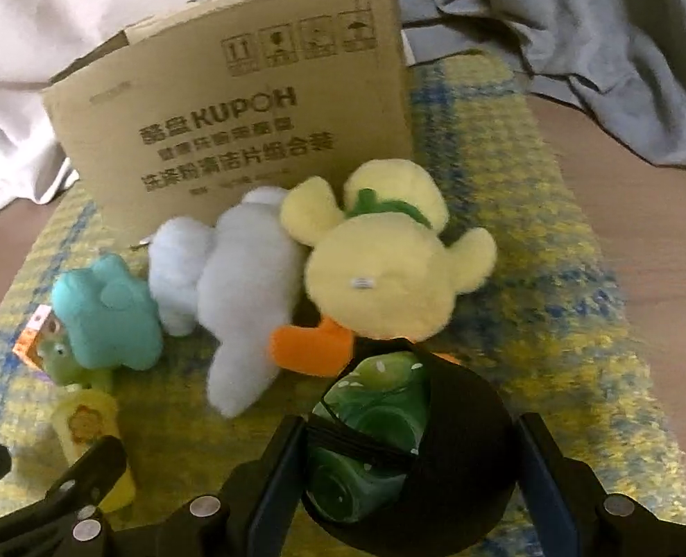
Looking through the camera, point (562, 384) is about 6.9 inches away.
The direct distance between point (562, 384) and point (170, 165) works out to 10.4 inches.
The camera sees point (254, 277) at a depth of 8.0 inches.
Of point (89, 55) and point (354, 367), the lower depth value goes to point (354, 367).
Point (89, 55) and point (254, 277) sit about 9.8 inches from each other.
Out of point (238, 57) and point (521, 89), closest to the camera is point (238, 57).
